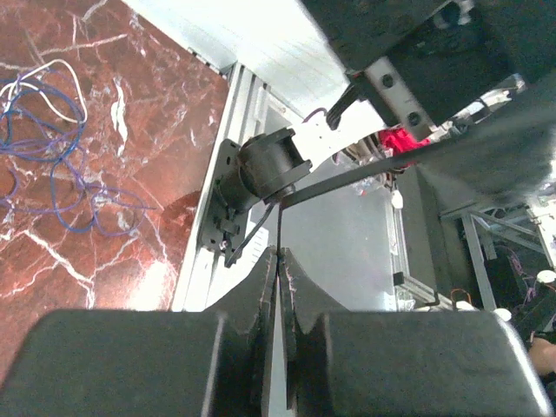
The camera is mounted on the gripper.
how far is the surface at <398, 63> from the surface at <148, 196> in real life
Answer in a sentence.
The distance separating the surface at <148, 196> and the surface at <398, 63> is roughly 14.3 inches.
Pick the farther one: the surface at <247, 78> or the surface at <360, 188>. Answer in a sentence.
Between the surface at <247, 78> and the surface at <360, 188>, the greater distance from the camera belongs to the surface at <360, 188>.
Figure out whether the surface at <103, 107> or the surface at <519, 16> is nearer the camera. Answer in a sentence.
Comparing the surface at <519, 16> and the surface at <103, 107>, the smaller distance from the camera belongs to the surface at <519, 16>.
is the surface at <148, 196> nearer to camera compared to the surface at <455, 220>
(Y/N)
Y
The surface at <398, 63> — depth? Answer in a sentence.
Relative to the camera, the surface at <398, 63> sits at a depth of 5.9 inches.
